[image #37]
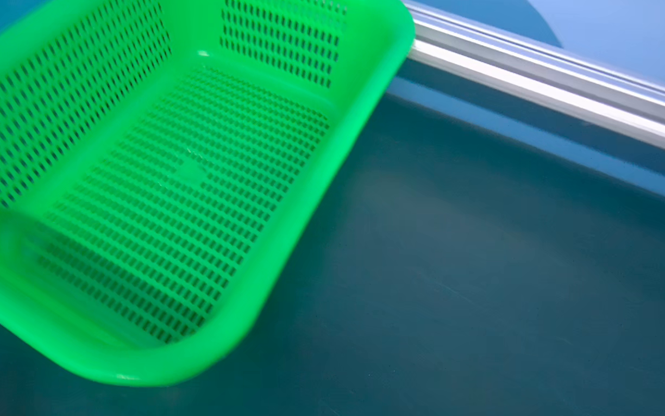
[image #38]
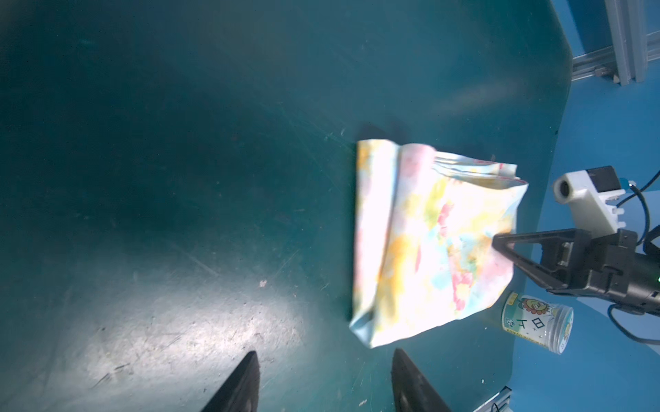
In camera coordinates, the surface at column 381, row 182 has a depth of 8.0 inches.
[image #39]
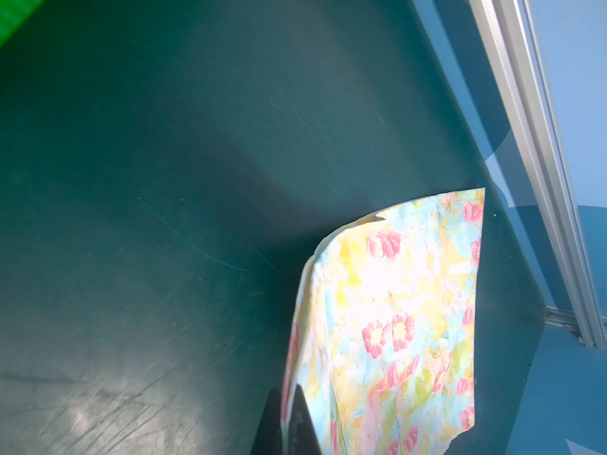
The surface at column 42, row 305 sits 5.2 inches from the camera.
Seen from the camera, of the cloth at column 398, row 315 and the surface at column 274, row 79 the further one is the cloth at column 398, row 315.
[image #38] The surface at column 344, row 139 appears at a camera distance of 7.5 inches.
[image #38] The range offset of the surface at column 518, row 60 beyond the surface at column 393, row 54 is 5.5 inches.
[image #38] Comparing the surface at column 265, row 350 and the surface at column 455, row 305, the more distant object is the surface at column 455, row 305.
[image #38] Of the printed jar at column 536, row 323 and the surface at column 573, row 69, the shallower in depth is the printed jar at column 536, row 323.
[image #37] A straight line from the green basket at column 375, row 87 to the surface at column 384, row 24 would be 3.7 inches long.
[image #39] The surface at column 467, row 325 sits 16.0 inches from the camera.
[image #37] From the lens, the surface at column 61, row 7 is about 10.5 inches away.
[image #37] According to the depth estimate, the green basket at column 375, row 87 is 10.4 inches from the camera.
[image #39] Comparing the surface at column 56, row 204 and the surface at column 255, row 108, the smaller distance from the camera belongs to the surface at column 56, row 204.
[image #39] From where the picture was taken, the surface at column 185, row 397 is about 7.0 inches away.
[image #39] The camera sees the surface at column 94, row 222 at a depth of 5.7 inches.
